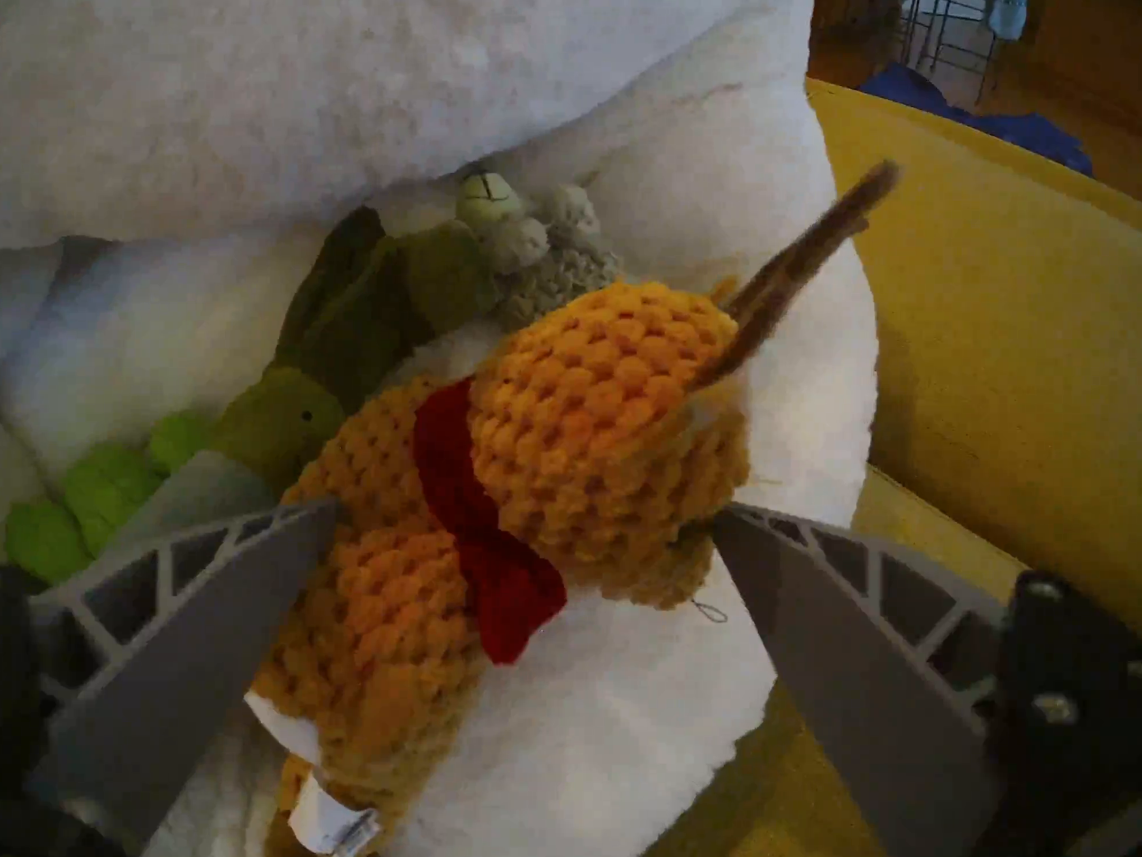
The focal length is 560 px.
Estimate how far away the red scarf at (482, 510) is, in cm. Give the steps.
True span ≈ 5.4 cm
Endpoints: (436, 393), (531, 635)
Span in pixels = √((531 − 436)² + (635 − 393)²) = 260 px
Depth = focal length × true span / span in pixels = 560 × 5.4 / 260 = 11.6 cm
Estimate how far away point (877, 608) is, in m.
0.065
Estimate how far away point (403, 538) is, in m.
0.117
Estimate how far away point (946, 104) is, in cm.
233.9
